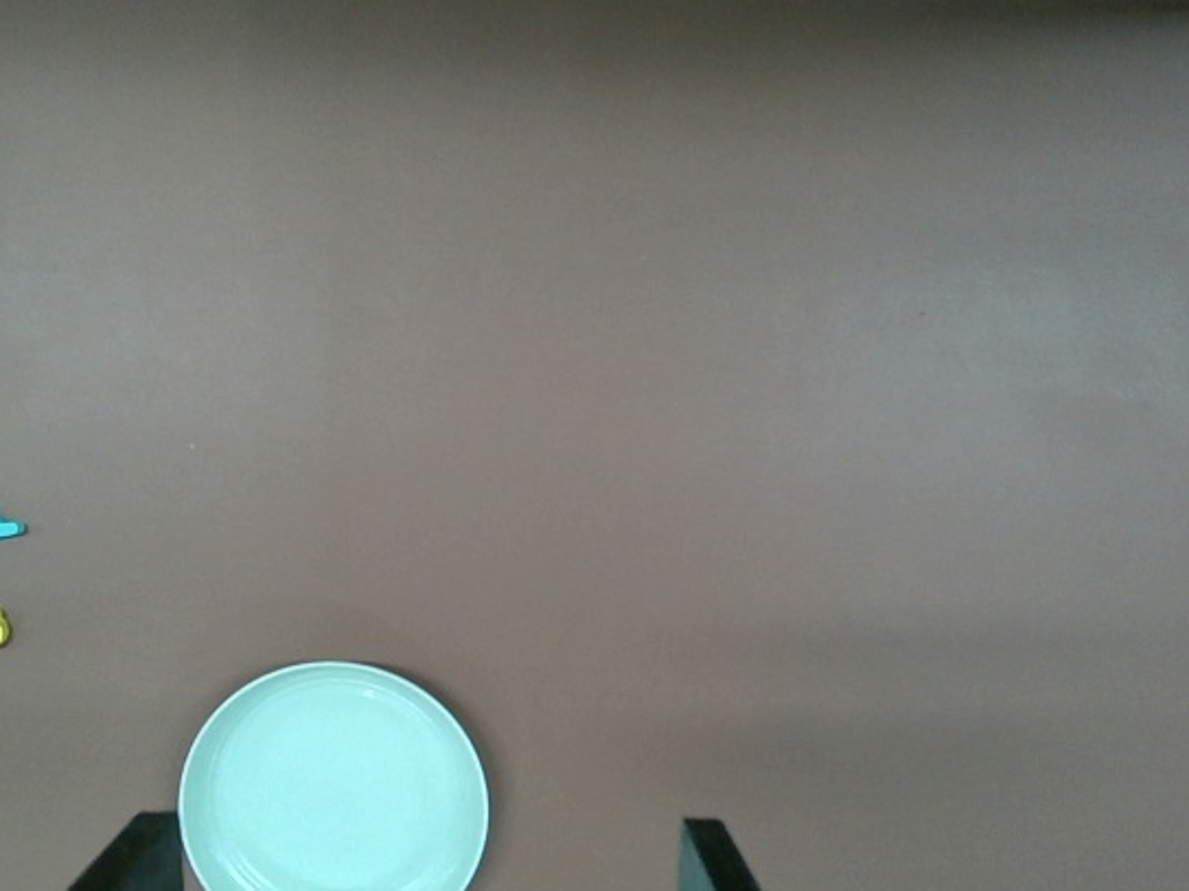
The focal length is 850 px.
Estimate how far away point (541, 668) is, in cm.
55.4
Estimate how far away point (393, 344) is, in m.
0.53
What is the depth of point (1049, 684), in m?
0.55
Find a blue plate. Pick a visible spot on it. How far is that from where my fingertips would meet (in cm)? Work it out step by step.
Where the fingertips would meet: at (438, 837), depth ≈ 16.4 cm
Blue plate: at (336, 789), depth ≈ 55.8 cm
Ahead = object depth - fingertip depth = 55.8 - 16.4 = 39.4 cm
Right of the fingertips ≈ -9.3 cm
Down from the fingertips ≈ 11.2 cm
Distance = √(ahead² + right² + down²) = √(39.4² + (-9.3)² + 11.2²) = 42.0 cm
